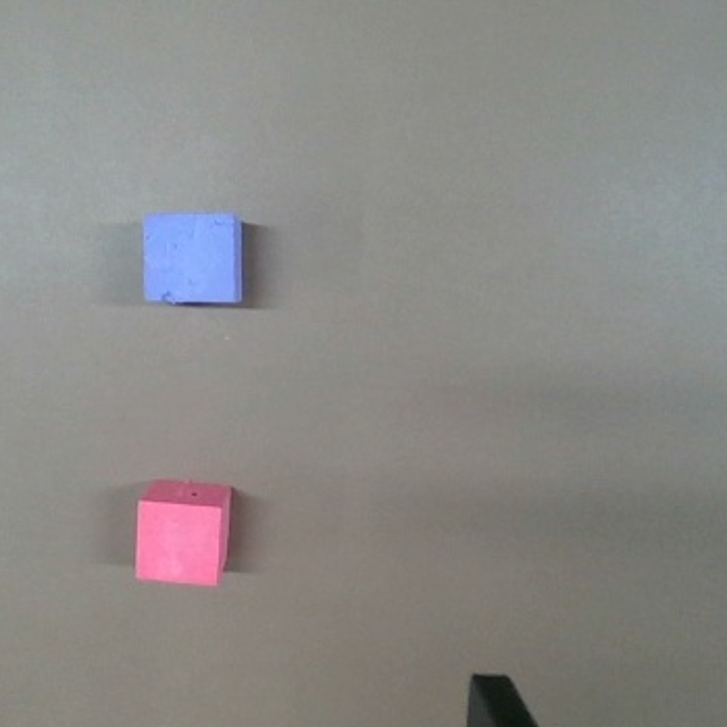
**Question:** As the camera sees it, how much left or right, up or down, and forward or back does the purple-blue cube near (192, 259) need to travel to get to the red-pink cube near (182, 536)? Roughly is fine.
**Answer:** left by 0 inches, down by 8 inches and forward by 1 inch

**Question:** The red-pink cube near (182, 536) narrower than 1.3 inches?
**Answer:** no

